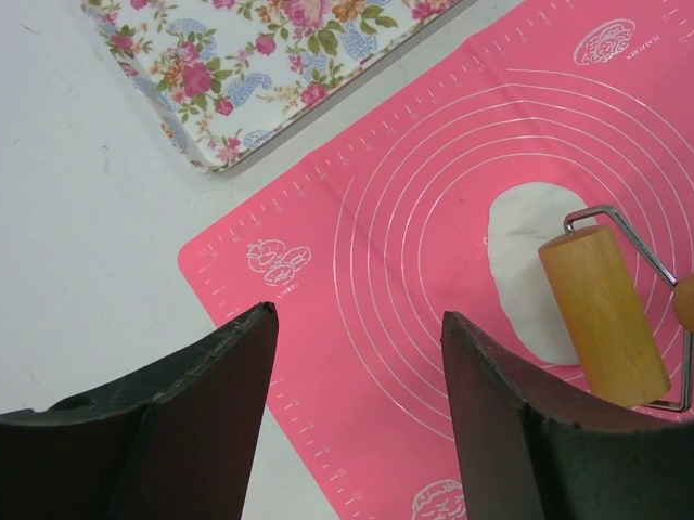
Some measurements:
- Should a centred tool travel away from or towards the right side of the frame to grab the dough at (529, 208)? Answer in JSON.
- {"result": "towards"}
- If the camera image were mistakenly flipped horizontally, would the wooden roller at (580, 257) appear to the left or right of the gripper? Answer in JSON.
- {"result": "left"}
